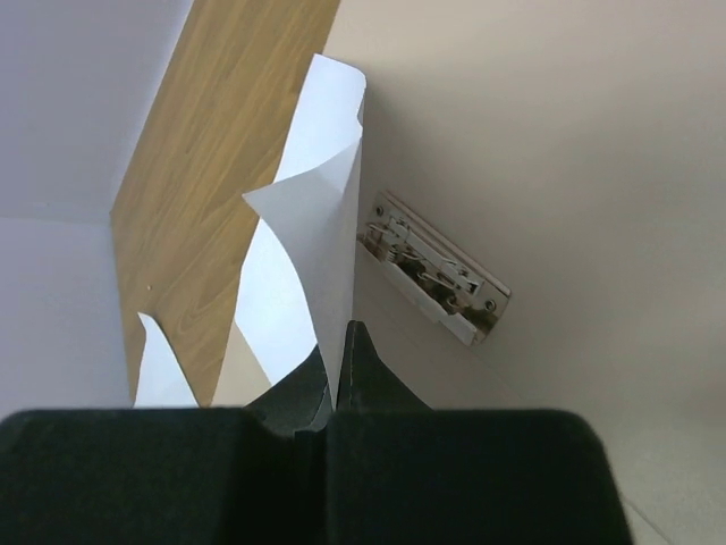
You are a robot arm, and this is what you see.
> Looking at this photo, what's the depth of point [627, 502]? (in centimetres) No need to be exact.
16 cm
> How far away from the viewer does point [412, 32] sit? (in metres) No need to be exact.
0.24 m
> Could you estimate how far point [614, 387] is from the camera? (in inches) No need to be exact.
6 in
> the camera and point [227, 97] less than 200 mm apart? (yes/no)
no
